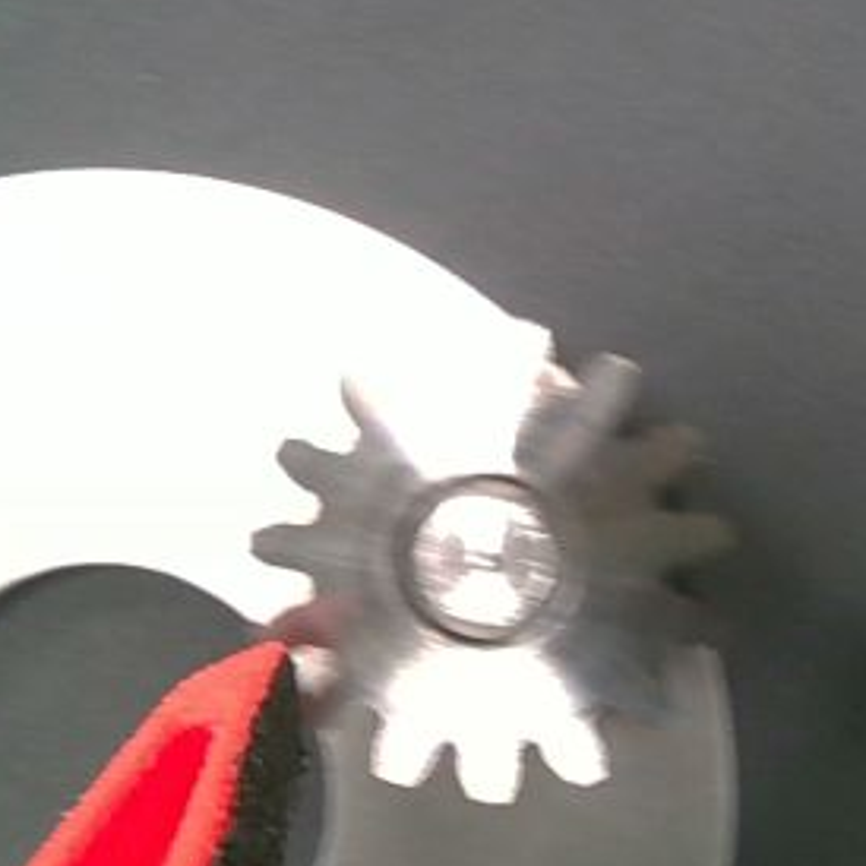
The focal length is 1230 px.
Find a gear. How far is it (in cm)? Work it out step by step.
Position in the image: (491, 548)
Endpoints: (429, 374), (569, 780)
Apparent size = √((569 − 429)² + (780 − 374)²) = 429 px
True size ≈ 3.4 cm
Distance = focal length × true size / apparent size = 1230 × 3.4 / 429 = 9.7 cm
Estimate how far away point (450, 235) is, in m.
0.136
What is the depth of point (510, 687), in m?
0.095
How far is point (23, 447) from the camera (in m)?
0.131
